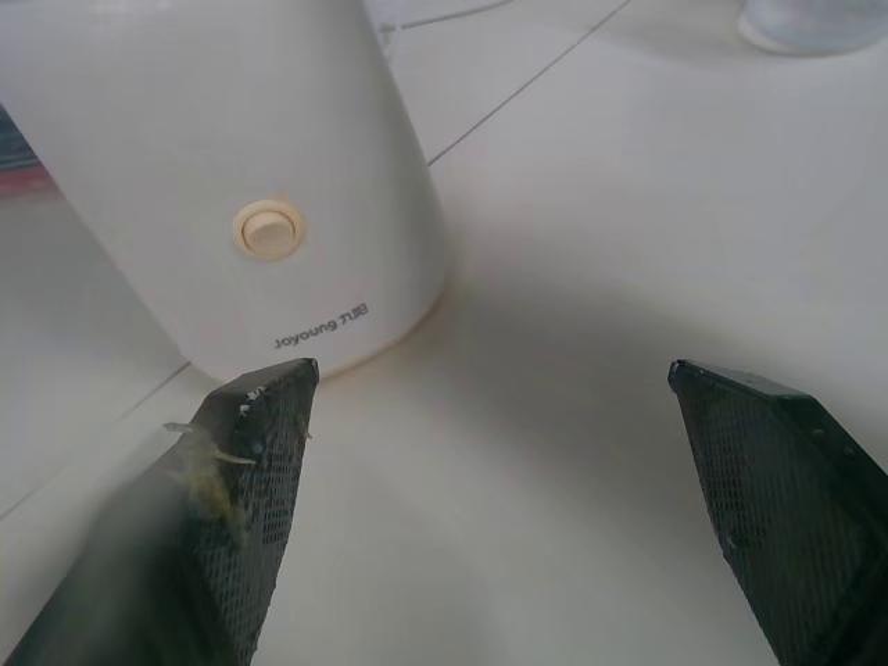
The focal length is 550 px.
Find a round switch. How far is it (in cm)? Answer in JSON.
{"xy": [267, 225], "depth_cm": 17.9}
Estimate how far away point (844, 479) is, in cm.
6.1
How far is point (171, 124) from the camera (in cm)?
15.2
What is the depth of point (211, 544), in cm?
5.8
